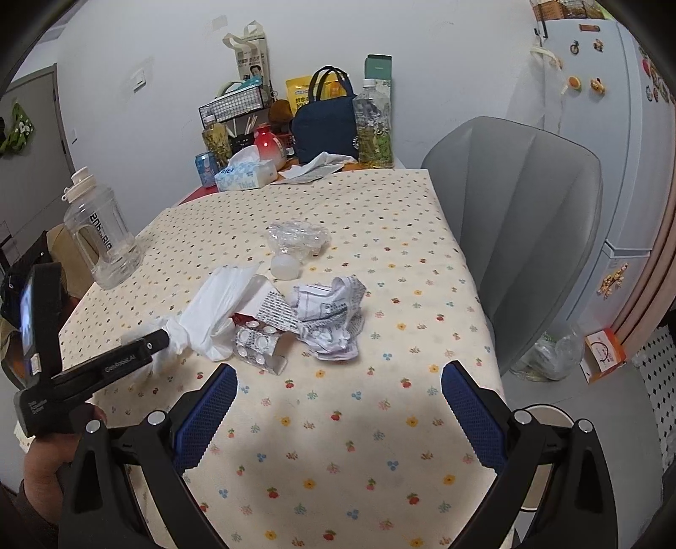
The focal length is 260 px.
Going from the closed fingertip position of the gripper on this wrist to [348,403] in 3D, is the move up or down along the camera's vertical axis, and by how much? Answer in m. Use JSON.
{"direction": "down", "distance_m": 0.046}

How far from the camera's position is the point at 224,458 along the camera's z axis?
146 mm

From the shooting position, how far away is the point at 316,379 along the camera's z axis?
194mm

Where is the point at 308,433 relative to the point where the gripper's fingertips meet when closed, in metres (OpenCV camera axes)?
(-0.022, 0.064, 0.032)

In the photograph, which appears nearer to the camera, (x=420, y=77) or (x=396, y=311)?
(x=396, y=311)

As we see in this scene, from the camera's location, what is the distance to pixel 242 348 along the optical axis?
19.5cm

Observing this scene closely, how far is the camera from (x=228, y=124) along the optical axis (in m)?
0.740

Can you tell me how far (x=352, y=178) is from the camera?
0.519m

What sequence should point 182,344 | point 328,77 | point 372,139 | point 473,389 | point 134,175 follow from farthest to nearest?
point 134,175 > point 328,77 > point 372,139 > point 182,344 > point 473,389

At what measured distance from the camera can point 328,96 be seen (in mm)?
638

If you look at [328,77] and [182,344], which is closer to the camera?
[182,344]

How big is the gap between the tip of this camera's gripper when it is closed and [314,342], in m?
0.052

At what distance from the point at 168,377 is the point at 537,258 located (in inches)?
23.57

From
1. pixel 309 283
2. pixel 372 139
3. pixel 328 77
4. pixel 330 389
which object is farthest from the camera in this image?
pixel 328 77

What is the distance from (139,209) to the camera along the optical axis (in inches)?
42.10

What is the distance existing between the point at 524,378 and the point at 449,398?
1066mm

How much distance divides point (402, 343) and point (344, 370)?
54 millimetres

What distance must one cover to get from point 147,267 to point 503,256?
72.7 cm

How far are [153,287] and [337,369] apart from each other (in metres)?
0.308

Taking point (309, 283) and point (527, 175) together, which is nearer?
point (309, 283)

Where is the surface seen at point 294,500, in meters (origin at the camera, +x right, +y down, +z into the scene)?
(-0.028, 0.135, 0.124)

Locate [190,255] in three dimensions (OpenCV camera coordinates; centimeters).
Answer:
(-23.8, -5.5, 37.1)

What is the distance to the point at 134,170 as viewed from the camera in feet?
3.009

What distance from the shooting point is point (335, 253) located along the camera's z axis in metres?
0.320

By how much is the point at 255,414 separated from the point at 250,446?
0.026 meters

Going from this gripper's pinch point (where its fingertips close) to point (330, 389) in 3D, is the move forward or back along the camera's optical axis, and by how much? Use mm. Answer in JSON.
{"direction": "forward", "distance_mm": 57}

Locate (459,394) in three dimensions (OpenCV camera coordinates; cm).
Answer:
(4.9, 4.2, 9.1)
